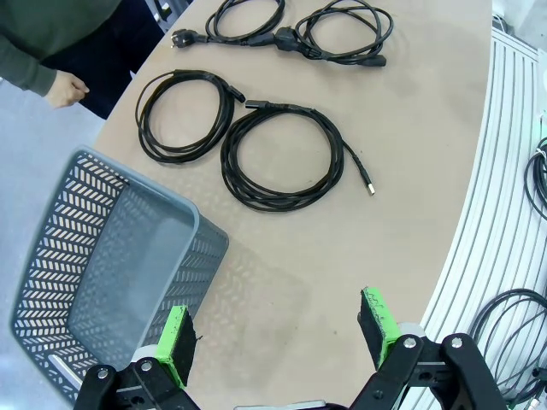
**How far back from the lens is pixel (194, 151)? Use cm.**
Approx. 43.7 cm

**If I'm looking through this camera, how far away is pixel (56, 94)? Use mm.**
Approx. 520 mm

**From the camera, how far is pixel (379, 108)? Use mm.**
Approx. 425 mm

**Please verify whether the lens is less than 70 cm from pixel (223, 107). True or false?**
True

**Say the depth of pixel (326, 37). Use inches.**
Approx. 18.4 in

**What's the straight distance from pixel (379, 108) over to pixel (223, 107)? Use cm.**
Approx. 23.4 cm

